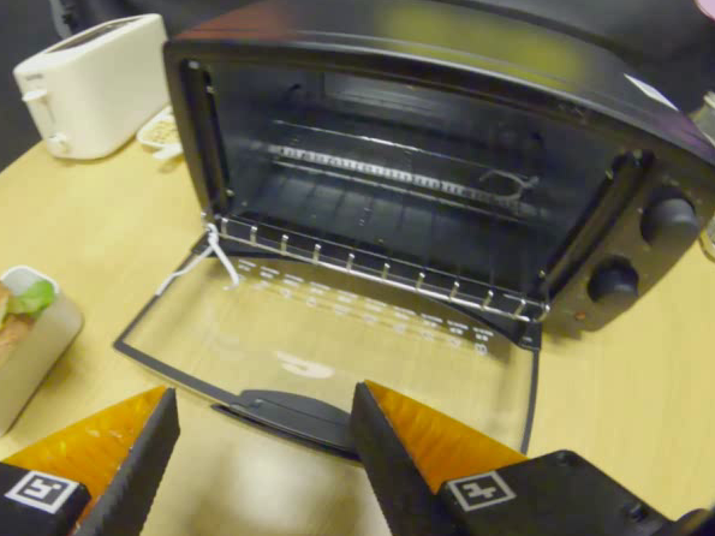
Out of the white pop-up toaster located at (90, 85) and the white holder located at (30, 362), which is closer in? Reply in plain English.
Of the white pop-up toaster located at (90, 85) and the white holder located at (30, 362), nearest the camera position is the white holder.
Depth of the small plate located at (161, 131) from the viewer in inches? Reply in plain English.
The z-distance from the camera to the small plate located at (161, 131) is 16 in.
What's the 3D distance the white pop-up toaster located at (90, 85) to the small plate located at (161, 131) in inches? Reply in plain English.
The segment joining the white pop-up toaster located at (90, 85) and the small plate located at (161, 131) has a length of 5 in.
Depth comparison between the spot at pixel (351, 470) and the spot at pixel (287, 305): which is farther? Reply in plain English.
As for the spot at pixel (351, 470) and the spot at pixel (287, 305), the farther away is the spot at pixel (287, 305).
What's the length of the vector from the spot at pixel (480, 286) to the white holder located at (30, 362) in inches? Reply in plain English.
Straight-line distance, the spot at pixel (480, 286) to the white holder located at (30, 362): 12 in.
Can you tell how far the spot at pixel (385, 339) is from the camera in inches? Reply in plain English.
The spot at pixel (385, 339) lies at roughly 11 in from the camera.
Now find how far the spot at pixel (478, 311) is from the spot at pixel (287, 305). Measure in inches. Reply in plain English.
The estimated distance from the spot at pixel (478, 311) to the spot at pixel (287, 305) is 6 in.
